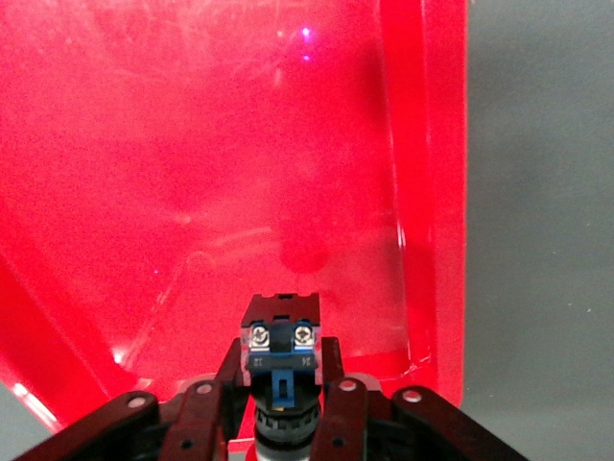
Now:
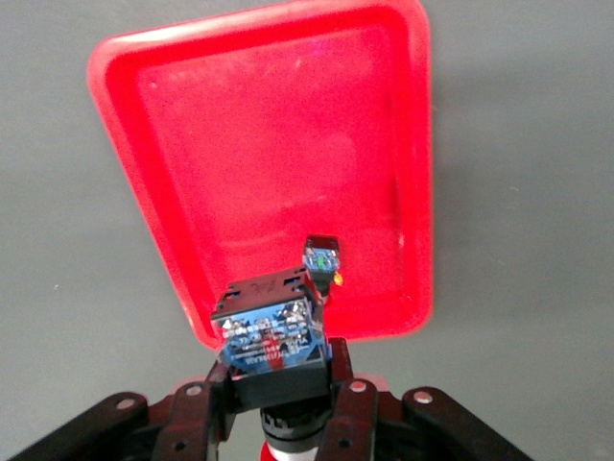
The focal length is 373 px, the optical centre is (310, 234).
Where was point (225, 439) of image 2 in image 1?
on the gripper
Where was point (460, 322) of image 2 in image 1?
[504, 398]
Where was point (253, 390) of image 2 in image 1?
moved
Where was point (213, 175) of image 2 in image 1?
[23, 161]
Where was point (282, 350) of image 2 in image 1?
moved
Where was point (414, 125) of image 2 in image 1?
[422, 23]
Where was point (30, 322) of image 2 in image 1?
out of view
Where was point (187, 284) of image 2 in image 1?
[19, 360]
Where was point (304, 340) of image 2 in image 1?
moved
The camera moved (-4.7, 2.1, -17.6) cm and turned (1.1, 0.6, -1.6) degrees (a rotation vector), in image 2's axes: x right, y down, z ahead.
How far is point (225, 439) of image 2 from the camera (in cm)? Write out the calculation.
Same point in image 1: it moves with the camera, so can't triangulate
Estimated depth ≈ 12.9 cm
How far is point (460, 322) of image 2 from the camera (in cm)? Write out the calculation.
Same point in image 1: (504, 398)
Lens distortion: small
With the camera's turn undone = (504, 398) rotated by (-1.1, -0.6, 1.6) degrees = (496, 411)
Shift in y = 411 - 322 = 89 px
Pixels from centre = 411 - 234 = 177 px
Depth = (focal length × move down - pixels from centre × move ahead) / shift = (373 × 2.1 - 177 × (-17.6)) / 89 = (783.3 - (-3115.2)) / 89 = 3898.5 / 89 = 43.8 cm
